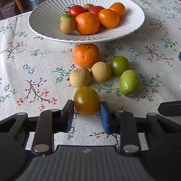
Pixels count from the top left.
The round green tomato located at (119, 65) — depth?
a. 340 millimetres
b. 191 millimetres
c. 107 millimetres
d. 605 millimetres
b. 191 millimetres

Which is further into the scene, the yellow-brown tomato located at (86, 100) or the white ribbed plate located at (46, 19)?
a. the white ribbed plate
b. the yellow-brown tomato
a. the white ribbed plate

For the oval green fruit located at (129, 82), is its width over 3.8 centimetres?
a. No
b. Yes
a. No

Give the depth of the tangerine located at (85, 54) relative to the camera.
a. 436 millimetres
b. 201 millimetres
b. 201 millimetres

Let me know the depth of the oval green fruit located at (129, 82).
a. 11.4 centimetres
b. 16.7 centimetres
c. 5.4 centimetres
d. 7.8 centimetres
b. 16.7 centimetres

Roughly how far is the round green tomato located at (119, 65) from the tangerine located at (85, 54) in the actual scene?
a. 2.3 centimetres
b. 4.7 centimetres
b. 4.7 centimetres

